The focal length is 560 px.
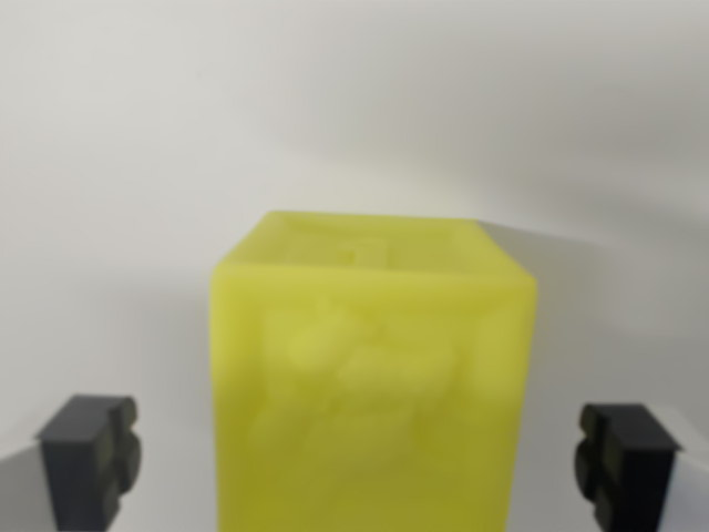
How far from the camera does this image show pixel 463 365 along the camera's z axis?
96 millimetres

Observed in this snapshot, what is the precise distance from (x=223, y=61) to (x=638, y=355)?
127 millimetres

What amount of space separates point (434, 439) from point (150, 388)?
3.41 inches

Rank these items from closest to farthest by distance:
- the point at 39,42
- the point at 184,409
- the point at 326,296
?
1. the point at 326,296
2. the point at 39,42
3. the point at 184,409

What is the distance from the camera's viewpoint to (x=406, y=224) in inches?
5.24

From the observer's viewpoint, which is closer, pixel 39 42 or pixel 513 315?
pixel 513 315

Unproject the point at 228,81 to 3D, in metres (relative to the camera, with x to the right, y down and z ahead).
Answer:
(-0.031, -0.043, 0.130)

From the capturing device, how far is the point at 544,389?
0.496 ft

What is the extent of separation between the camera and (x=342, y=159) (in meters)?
0.135

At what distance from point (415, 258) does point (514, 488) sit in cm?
9.1

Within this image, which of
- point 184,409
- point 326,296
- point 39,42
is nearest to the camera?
point 326,296

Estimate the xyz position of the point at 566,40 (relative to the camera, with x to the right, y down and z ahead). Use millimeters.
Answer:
(46, -52, 128)

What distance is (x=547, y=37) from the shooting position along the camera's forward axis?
0.419ft

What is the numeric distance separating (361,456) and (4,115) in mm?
113

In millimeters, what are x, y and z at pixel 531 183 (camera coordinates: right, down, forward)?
(41, -20, 136)

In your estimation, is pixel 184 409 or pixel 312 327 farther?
pixel 184 409

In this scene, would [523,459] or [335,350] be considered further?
[523,459]

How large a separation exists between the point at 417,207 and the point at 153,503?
0.112m

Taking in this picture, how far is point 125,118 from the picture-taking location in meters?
0.132

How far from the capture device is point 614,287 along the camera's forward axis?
14.3 cm

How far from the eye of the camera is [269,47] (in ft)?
0.421

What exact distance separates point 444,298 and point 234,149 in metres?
0.069

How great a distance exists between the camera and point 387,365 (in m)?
0.095
